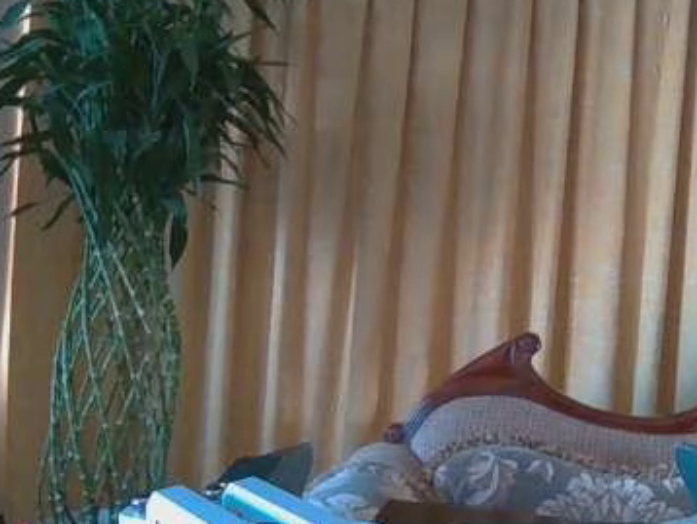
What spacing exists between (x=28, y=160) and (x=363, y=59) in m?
1.182

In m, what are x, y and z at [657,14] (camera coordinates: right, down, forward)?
(0.973, -0.785, 2.322)

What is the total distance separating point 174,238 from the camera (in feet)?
7.209

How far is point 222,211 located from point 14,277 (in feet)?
2.542

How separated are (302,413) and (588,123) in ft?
4.396

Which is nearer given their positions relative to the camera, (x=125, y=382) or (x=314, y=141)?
(x=125, y=382)

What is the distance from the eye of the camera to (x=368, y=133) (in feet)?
8.400

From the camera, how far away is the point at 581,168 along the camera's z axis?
2377 millimetres

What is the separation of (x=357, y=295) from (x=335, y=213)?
0.281 metres

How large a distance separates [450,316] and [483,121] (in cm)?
64.3

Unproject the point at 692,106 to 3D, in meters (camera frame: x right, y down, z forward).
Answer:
(1.079, -0.493, 2.293)

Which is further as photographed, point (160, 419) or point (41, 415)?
point (41, 415)

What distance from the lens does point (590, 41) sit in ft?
7.797

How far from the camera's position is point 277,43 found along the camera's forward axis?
2.643 m

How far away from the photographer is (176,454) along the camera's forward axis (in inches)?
105.16

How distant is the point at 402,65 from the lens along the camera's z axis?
253.4cm

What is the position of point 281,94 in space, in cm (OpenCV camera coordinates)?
(-21.5, -56.0, 263.1)

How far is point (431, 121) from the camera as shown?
2.506 metres

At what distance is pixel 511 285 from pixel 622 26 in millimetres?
895

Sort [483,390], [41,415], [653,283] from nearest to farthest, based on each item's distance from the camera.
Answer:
[483,390] < [653,283] < [41,415]

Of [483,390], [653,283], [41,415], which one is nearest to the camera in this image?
[483,390]

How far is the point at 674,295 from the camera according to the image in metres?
2.307
